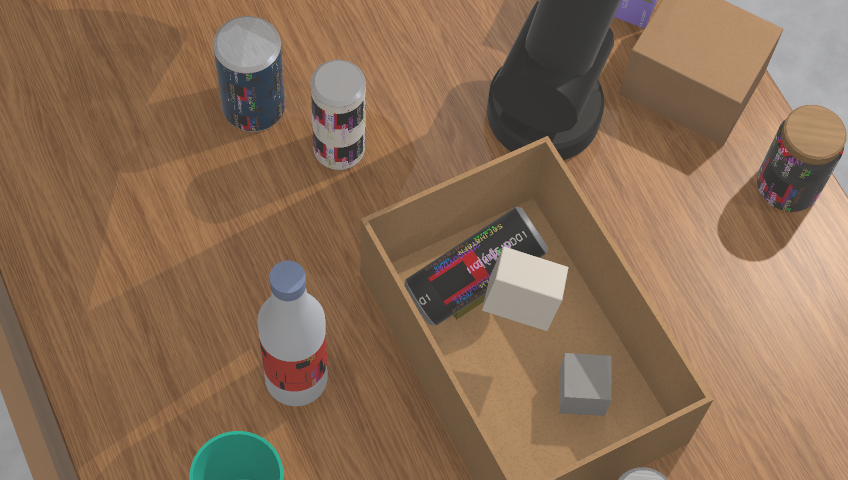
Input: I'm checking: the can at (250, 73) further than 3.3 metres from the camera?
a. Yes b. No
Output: b. No
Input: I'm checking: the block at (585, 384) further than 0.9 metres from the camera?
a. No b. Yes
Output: b. Yes
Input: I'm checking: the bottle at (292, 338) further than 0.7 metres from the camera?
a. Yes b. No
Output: a. Yes
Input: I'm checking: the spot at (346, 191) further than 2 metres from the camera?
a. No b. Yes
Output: a. No
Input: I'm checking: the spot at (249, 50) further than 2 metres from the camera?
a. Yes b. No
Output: b. No
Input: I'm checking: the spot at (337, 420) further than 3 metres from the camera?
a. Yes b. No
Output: b. No
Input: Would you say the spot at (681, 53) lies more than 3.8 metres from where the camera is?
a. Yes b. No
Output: b. No
